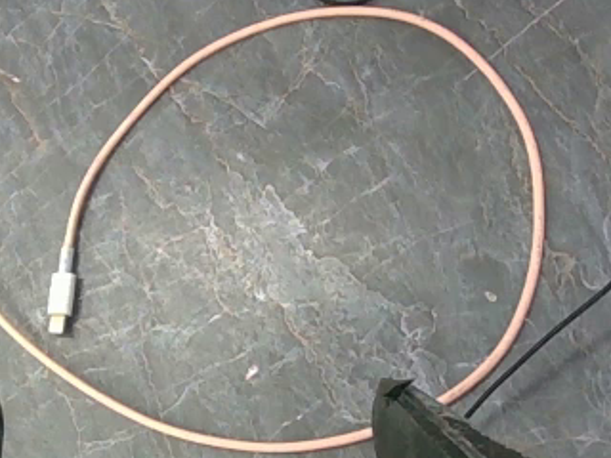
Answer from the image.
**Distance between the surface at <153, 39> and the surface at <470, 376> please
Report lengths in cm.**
about 16 cm

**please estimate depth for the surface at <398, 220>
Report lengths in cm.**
about 26 cm

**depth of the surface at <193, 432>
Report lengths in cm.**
about 25 cm

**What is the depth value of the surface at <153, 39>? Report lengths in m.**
about 0.29 m

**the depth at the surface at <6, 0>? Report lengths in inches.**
about 12 in

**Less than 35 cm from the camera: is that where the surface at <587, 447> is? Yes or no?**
yes

